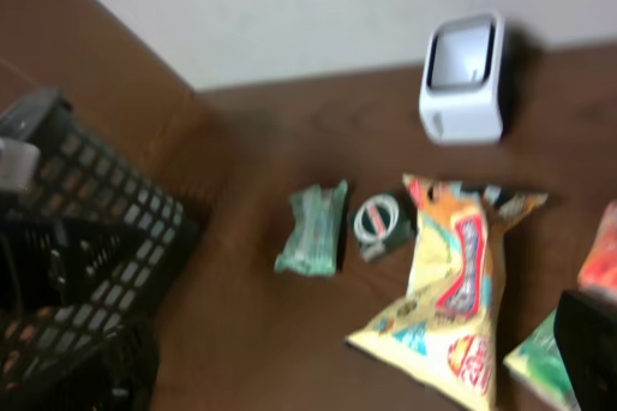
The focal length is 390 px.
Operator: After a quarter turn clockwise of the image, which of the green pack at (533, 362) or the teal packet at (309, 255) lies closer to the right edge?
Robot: The teal packet.
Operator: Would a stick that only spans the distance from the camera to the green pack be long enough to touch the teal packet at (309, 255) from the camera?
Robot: No.
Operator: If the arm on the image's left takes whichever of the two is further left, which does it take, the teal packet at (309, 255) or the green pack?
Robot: The teal packet.
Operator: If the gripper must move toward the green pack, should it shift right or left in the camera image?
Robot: Right.
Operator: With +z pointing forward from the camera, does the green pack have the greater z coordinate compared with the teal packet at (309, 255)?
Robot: No.
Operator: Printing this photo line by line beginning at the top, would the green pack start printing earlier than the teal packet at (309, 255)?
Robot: No.
